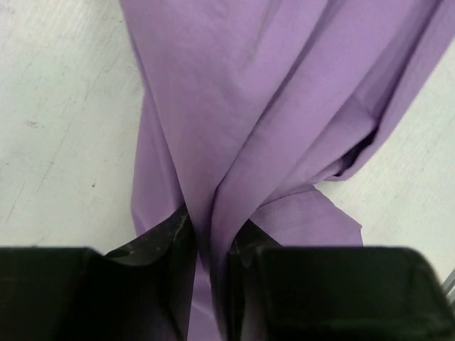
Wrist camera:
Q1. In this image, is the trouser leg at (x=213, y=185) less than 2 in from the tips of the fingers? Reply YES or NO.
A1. YES

